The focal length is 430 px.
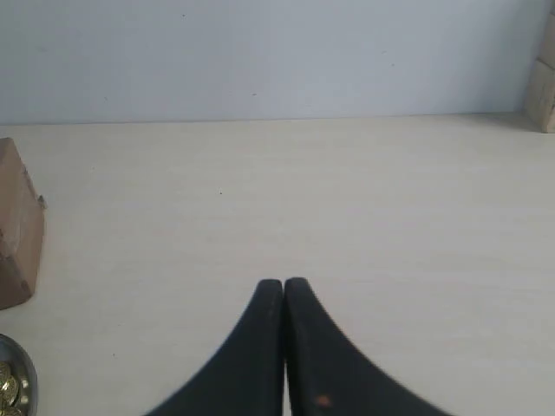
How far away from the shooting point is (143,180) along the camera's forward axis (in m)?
0.547

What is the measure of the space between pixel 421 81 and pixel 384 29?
0.312 feet

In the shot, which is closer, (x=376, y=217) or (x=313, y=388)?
(x=313, y=388)

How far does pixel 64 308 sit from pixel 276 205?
0.752 feet

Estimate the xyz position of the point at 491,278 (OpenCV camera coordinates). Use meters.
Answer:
(0.184, 0.075, 0.368)

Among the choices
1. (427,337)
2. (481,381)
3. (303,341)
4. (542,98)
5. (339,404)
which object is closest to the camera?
(339,404)

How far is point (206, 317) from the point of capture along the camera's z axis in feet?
1.157

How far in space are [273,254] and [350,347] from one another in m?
0.333

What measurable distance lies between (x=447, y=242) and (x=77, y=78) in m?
0.591

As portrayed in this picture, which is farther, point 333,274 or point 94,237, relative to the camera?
point 94,237

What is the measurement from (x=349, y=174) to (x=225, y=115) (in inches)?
10.17

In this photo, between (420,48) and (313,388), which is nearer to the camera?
(313,388)

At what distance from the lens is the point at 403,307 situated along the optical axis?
1.144ft

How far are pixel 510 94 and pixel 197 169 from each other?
0.465 metres

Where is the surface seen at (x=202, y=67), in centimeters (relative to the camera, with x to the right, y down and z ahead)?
(-11.1, -18.8, 64.8)

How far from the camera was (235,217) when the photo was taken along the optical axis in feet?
1.532

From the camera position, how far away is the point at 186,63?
64.8 centimetres

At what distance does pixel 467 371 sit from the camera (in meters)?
0.299

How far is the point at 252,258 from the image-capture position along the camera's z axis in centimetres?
41.0

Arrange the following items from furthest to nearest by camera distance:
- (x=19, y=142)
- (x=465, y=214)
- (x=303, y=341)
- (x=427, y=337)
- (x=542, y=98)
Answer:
(x=19, y=142) → (x=542, y=98) → (x=465, y=214) → (x=427, y=337) → (x=303, y=341)

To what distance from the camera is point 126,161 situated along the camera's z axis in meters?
0.592

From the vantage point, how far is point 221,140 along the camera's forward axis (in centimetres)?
63.2

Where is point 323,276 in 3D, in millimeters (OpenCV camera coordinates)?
(42, 76, 384)
